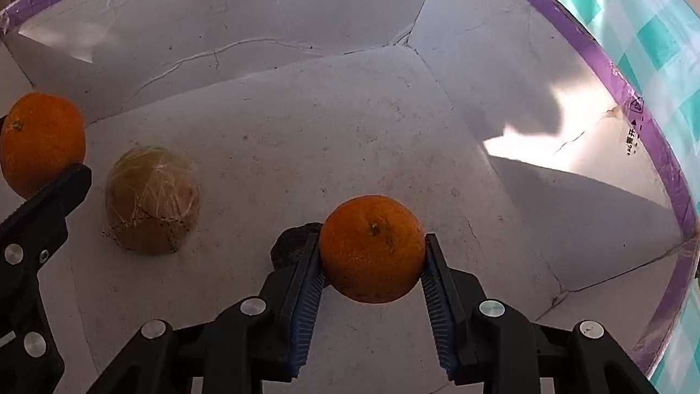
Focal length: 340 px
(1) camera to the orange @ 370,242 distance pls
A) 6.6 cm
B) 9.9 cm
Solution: B
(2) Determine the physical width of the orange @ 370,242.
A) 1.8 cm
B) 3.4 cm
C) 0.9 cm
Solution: B
